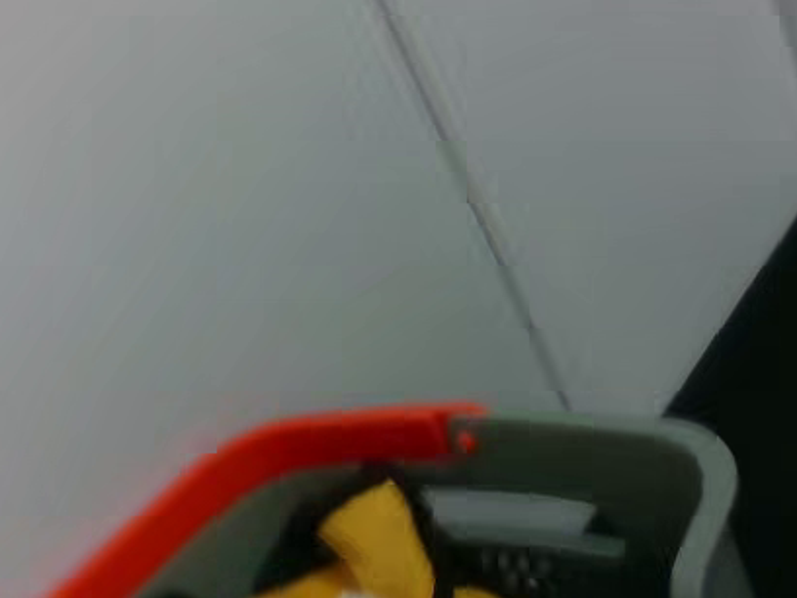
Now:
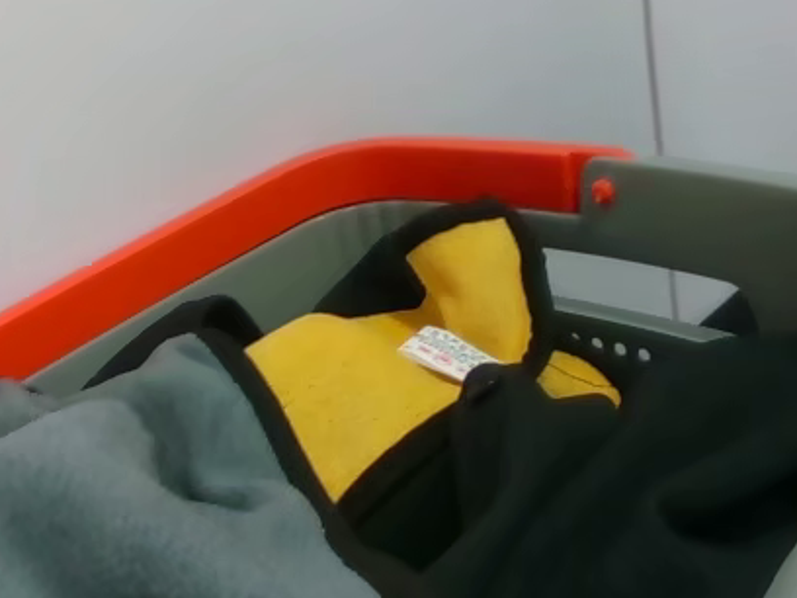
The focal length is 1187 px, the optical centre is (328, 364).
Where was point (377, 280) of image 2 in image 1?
[300, 546]
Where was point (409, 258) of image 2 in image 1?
[318, 534]
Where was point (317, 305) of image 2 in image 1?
[255, 578]
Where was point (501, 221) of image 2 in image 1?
[388, 484]
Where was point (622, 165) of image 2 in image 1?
[477, 420]
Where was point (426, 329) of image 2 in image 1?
[343, 597]
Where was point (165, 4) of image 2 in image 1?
[72, 365]
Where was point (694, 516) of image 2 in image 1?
out of view
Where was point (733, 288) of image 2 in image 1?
[594, 502]
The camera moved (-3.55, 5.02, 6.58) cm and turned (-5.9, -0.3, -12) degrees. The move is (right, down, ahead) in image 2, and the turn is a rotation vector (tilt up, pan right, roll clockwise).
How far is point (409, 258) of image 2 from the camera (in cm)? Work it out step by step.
In image 1: (318, 534)
Lens distortion: small
With the camera's turn undone = (318, 534) rotated by (5.9, 0.3, 12) degrees = (302, 406)
Parallax in y = 406 - 258 = 148 px
Pixels from centre = 406 - 364 = 42 px
Depth = (focal length * move down - pixels from centre * move ahead) / parallax = (1187 * 5.02 - 42 * 6.58) / 148 = (5958.74 - 276.36) / 148 = 5682.38 / 148 = 38.4 cm
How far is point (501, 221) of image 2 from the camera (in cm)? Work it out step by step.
In image 1: (388, 484)
Lens distortion: small
With the camera's turn undone = (388, 484) rotated by (5.9, 0.3, 12) degrees = (380, 373)
Parallax in y = 373 - 221 = 152 px
Pixels from centre = 373 - 364 = 9 px
Depth = (focal length * move down - pixels from centre * move ahead) / parallax = (1187 * 5.02 - 9 * 6.58) / 152 = (5958.74 - 59.22) / 152 = 5899.52 / 152 = 38.8 cm
